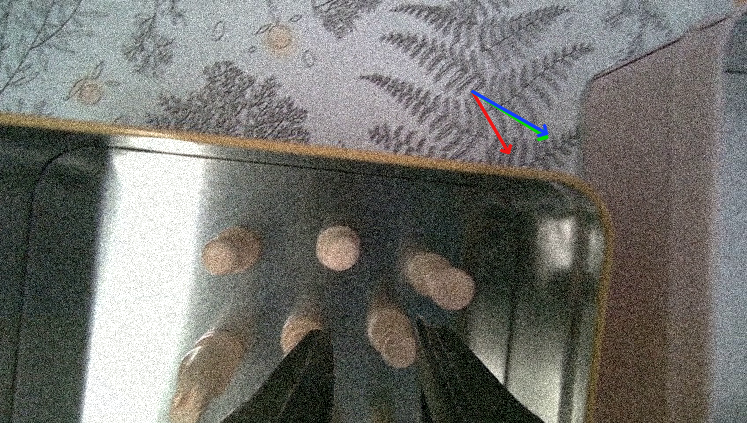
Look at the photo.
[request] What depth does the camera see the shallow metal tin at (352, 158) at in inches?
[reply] About 3.7 in
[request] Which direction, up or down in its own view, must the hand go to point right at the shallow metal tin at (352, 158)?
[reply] Up
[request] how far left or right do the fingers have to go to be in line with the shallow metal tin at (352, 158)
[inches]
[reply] Left 0.3 in
